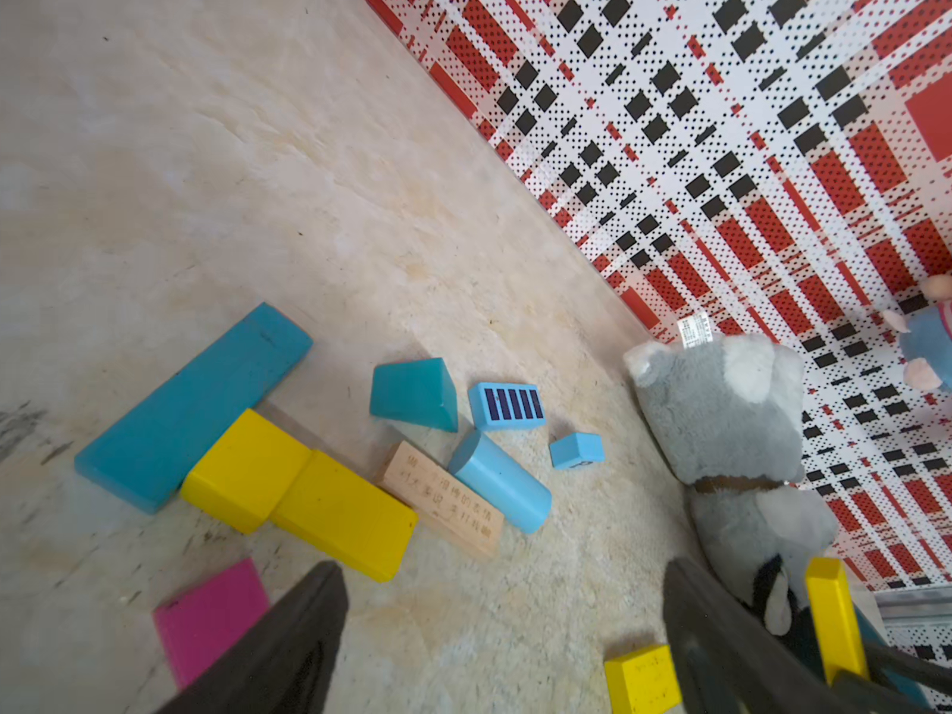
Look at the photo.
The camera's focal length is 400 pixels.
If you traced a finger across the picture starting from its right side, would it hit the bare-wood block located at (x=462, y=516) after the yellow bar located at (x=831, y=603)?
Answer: yes
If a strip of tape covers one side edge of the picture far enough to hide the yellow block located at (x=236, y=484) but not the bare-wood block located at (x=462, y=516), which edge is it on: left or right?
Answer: left
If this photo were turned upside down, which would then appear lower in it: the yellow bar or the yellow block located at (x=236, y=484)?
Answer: the yellow block
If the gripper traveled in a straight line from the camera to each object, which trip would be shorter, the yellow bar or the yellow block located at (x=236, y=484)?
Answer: the yellow block
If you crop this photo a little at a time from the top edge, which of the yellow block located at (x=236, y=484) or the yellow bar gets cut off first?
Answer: the yellow block
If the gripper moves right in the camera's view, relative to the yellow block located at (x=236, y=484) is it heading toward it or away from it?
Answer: away from it
